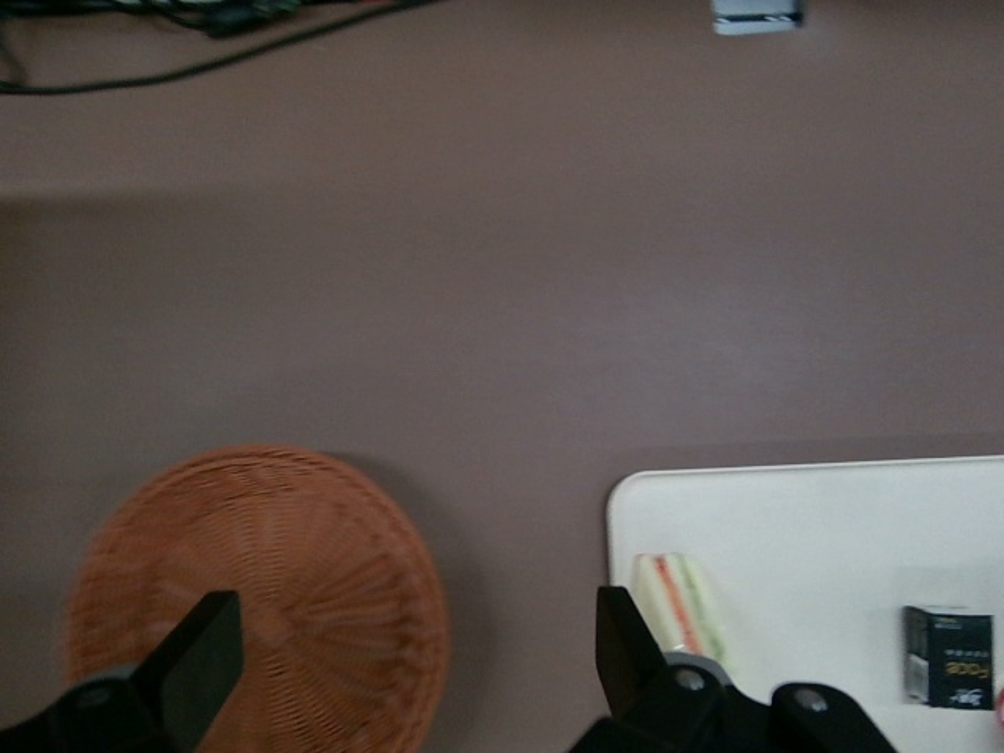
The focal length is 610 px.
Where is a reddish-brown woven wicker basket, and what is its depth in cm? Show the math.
Location: (284, 526)
Opposite edges: (71, 599), (443, 599)
Size in the image = 443 - 71 = 372 px
True size ≈ 28.3 cm
Distance = focal length × true size / size in the image = 610 × 28.3 / 372 = 46.4 cm
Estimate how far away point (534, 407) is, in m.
0.522
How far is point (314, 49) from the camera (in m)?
0.560
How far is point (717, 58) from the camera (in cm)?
55.7
